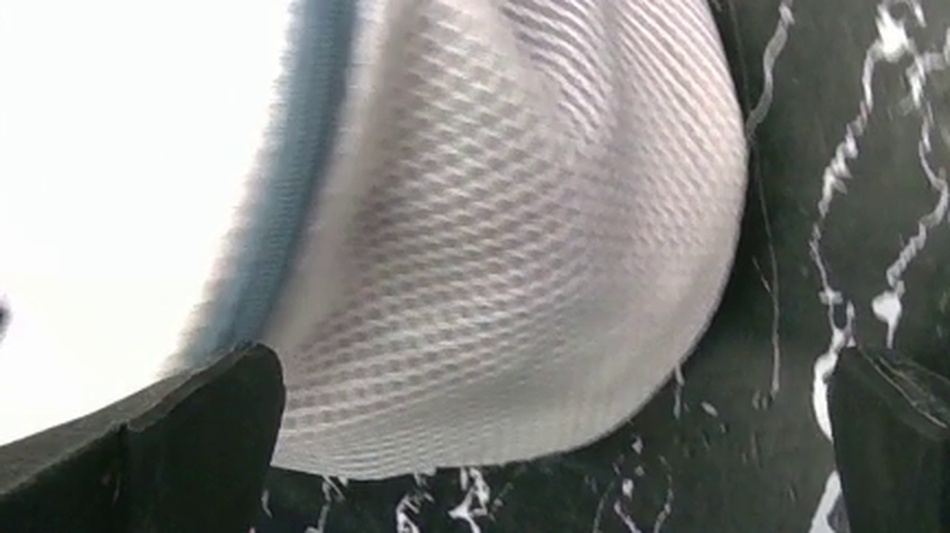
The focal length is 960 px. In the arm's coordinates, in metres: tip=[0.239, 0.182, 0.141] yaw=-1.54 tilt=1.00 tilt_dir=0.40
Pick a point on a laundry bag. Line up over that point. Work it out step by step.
Laundry bag: at (347, 134)
Going straight down, the gripper lands at: (784, 325)
Gap right in the picture: about -0.025 m
Gap up in the picture: about 0.035 m
Picture right, in the arm's axes = (cos(yaw), sin(yaw)) = (cos(-1.54), sin(-1.54)) = (0.031, -1.000)
Picture up, in the arm's axes = (-sin(yaw), cos(yaw)) = (1.000, 0.031)
Move = gap right * picture right + gap up * picture up = -0.025 * (0.031, -1.000) + 0.035 * (1.000, 0.031) = (0.034, 0.026) m
Target = tip + move = (0.239, 0.182) + (0.034, 0.026) = (0.273, 0.208) m
Distance to move = sqrt(0.034^2 + 0.026^2) = 0.043 m
Lined up to begin with (within 0.02 m)? 0.043 >= 0.02, so no
